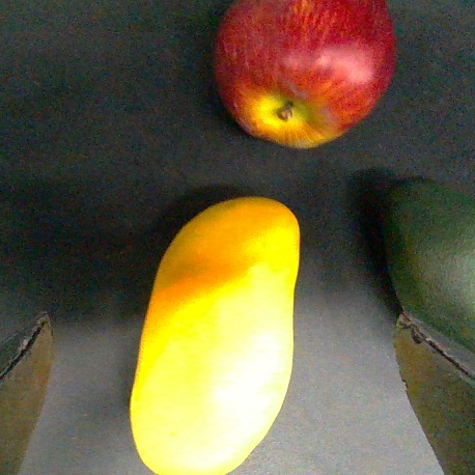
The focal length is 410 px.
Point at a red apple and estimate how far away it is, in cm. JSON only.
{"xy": [306, 55], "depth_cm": 14.4}
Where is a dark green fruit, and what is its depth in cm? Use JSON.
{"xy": [451, 262], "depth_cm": 15.7}
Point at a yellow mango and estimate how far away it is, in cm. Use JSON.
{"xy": [218, 335], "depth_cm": 13.8}
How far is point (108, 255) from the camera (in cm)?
18.9
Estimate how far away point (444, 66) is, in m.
0.220
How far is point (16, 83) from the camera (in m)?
0.197
